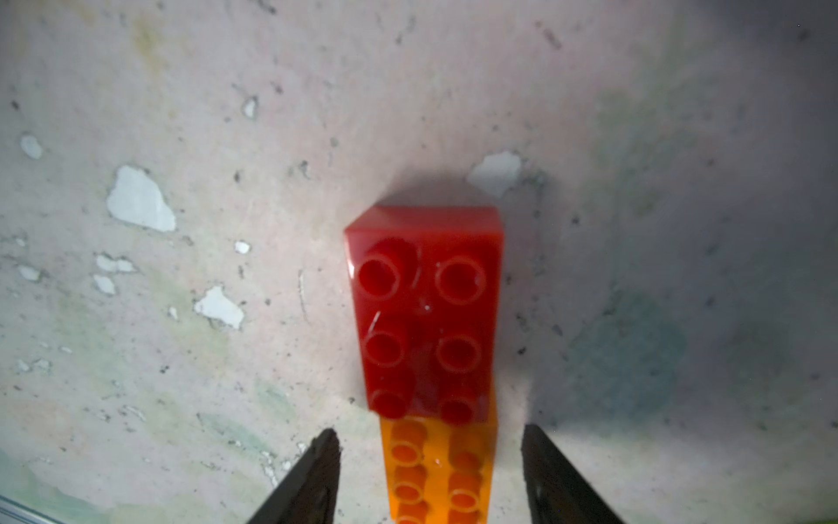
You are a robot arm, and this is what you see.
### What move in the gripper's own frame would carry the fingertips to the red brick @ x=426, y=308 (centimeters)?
Right: 0.0 cm / up: 5.2 cm / back: 0.9 cm.

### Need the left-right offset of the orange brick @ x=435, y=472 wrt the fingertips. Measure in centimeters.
Right: 0.3 cm.

